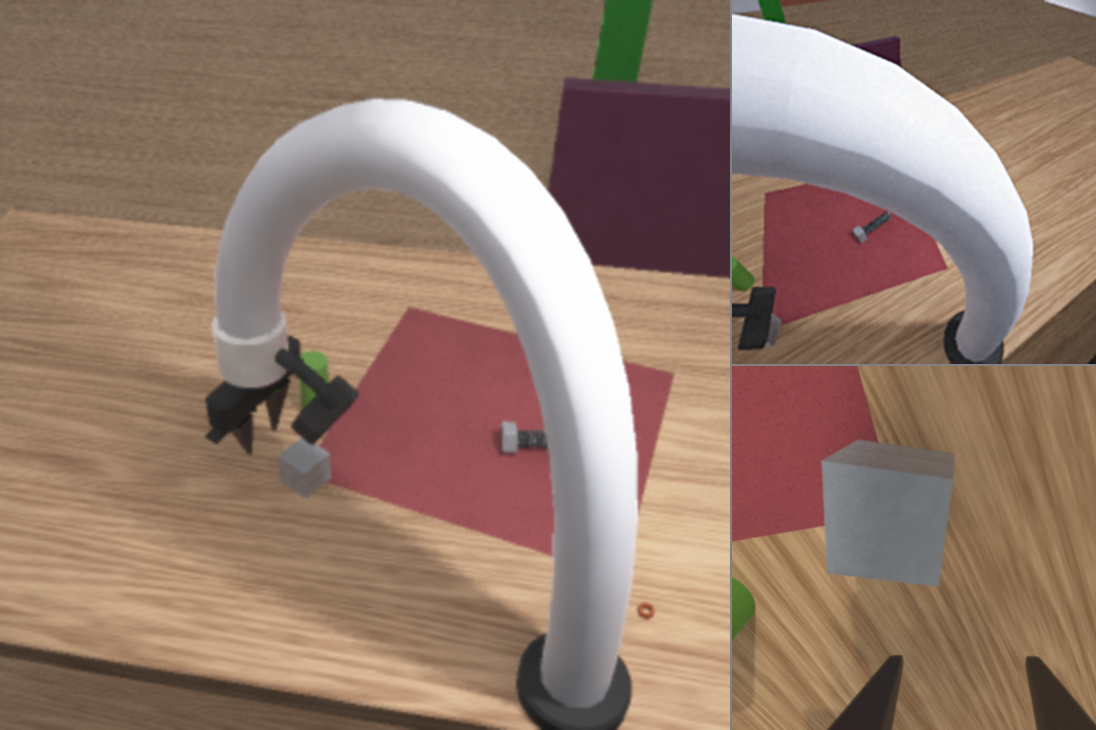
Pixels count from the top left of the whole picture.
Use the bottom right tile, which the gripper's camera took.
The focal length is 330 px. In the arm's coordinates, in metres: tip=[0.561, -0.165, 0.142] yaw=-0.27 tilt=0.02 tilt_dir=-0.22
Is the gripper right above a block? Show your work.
Block: pixel (887, 512)
Where the gripper would land: (962, 560)
Error right in the picture ≈ -0.022 m
Error up in the picture ≈ 0.038 m
Picture right, in the arm's axes = (cos(yaw), sin(yaw)) = (cos(-0.27), sin(-0.27)) = (0.964, -0.267)
Picture up, in the arm's axes = (-sin(yaw), cos(yaw)) = (0.267, 0.964)
Move = error right × picture right + error up × picture up = -0.022 × (0.964, -0.267) + 0.038 × (0.267, 0.964) = (-0.011, 0.043) m
Target = tip + move = (0.561, -0.165) + (-0.011, 0.043) = (0.550, -0.122) m
Distance to move = √((-0.011)² + 0.043²) = 0.044 m
Lined up (within 0.02 m)? 0.044 ≥ 0.02, so no
